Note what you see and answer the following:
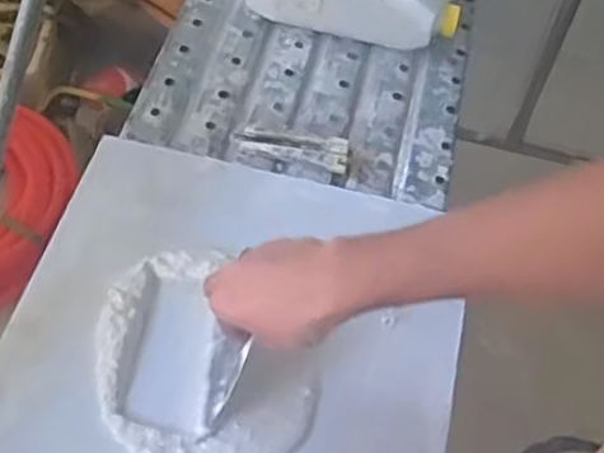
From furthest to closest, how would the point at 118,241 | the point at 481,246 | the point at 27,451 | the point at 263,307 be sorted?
1. the point at 118,241
2. the point at 27,451
3. the point at 263,307
4. the point at 481,246

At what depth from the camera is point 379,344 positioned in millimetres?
754

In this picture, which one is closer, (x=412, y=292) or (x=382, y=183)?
(x=412, y=292)

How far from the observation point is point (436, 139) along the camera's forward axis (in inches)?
37.00

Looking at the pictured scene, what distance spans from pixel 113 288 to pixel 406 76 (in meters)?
0.434

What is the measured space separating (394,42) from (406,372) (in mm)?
429

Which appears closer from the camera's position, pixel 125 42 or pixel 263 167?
pixel 263 167

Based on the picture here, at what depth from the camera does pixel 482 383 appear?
1.674m

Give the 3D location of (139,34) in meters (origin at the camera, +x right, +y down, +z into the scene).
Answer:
(-0.374, -0.439, 1.835)

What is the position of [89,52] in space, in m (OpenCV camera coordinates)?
(-0.496, -0.406, 1.872)

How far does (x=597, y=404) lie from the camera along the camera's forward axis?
5.420 feet

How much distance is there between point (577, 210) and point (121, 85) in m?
1.489

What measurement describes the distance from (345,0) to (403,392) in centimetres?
46.3

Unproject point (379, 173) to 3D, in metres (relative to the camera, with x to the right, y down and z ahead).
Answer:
(0.087, -0.060, 0.912)

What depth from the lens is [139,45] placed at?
1859 millimetres

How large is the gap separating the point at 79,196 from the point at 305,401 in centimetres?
32.1

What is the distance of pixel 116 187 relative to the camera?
2.866 ft

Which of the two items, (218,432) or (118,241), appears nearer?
(218,432)

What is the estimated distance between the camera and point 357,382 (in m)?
0.746

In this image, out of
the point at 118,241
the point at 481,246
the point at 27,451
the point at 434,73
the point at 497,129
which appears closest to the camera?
the point at 481,246

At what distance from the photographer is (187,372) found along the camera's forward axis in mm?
765

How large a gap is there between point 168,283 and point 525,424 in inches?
42.28

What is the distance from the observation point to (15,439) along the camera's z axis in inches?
28.32
